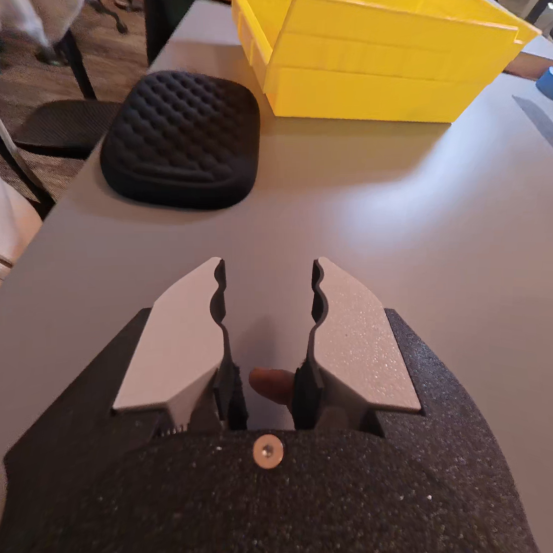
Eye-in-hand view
> The spot at pixel (24, 136) vs the spot at pixel (397, 398): is the first one nearer the camera?
nope
> Give me the depth of the grey bench @ (396, 235).
0.229 metres
> I want the one farther from the camera, the spot at pixel (296, 429) or the spot at pixel (5, 215).
the spot at pixel (5, 215)
> Depth to the spot at pixel (239, 75), please.
0.326 metres
> If you measured from the camera, would the spot at pixel (136, 373) or the spot at pixel (37, 91) be closer?
the spot at pixel (136, 373)
> How long would a straight line from the grey bench @ (396, 235) to the spot at pixel (296, 429) be?
0.178 metres
> How distant is the spot at pixel (239, 75) from the spot at pixel (5, 215)?
0.299 metres
